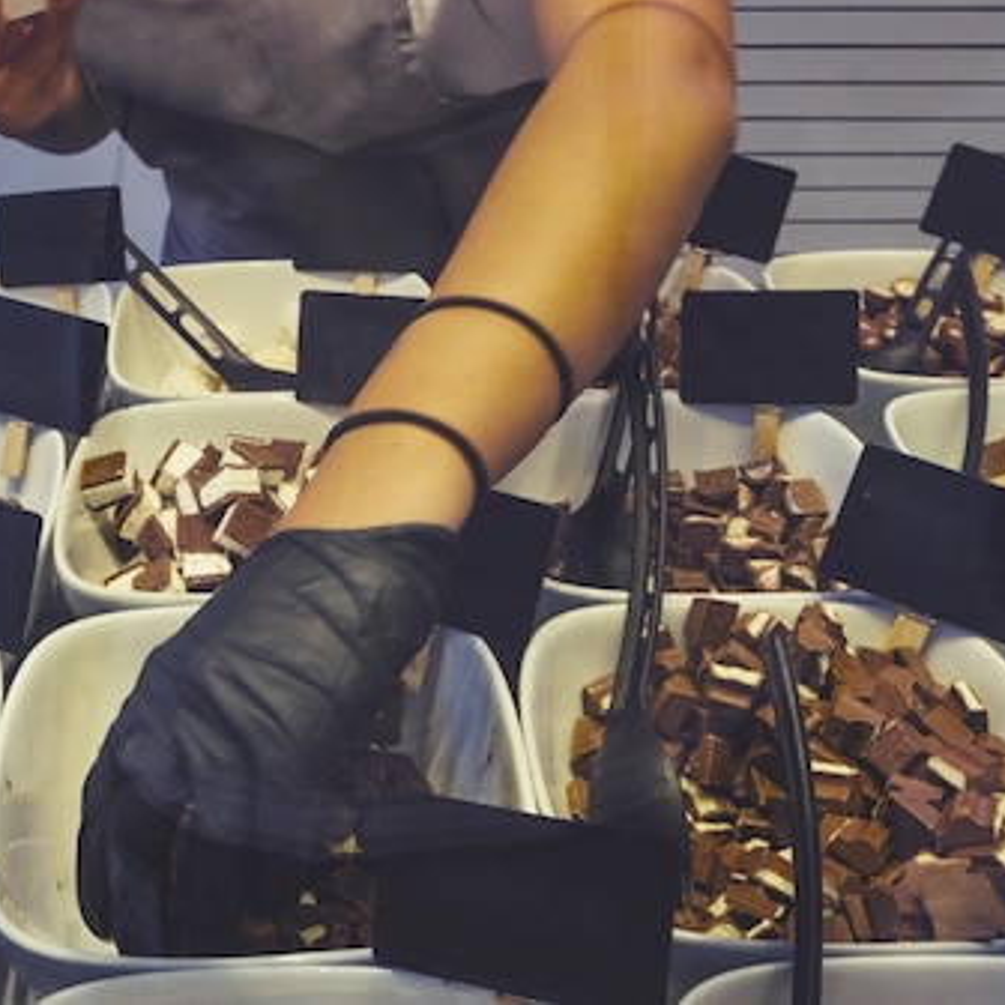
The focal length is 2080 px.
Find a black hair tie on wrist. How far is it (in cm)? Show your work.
Position in the image: (417, 423)
Opposite edges: (345, 417), (483, 459)
Size in the image = sqrt((483 - 345)**2 + (459 - 417)**2) = 144 px
Real size ~ 5.8 cm
Distance = focal length * real size / size in the image = 2080 * 5.8 / 144 = 83.8 cm
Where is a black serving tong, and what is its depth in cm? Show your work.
Position in the image: (626, 725)
Opposite edges: (650, 312), (680, 874)
Size in the image = sqrt((680 - 650)**2 + (874 - 312)**2) = 563 px
Real size ~ 26.4 cm
Distance = focal length * real size / size in the image = 2080 * 26.4 / 563 = 97.5 cm
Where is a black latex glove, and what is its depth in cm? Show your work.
Position in the image: (252, 716)
Opposite edges: (85, 919), (414, 524)
Size in the image = sqrt((414 - 85)**2 + (919 - 524)**2) = 514 px
Real size ~ 19.9 cm
Distance = focal length * real size / size in the image = 2080 * 19.9 / 514 = 80.5 cm
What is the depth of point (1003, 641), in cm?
109.5
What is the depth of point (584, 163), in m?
0.906
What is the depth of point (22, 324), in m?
1.235
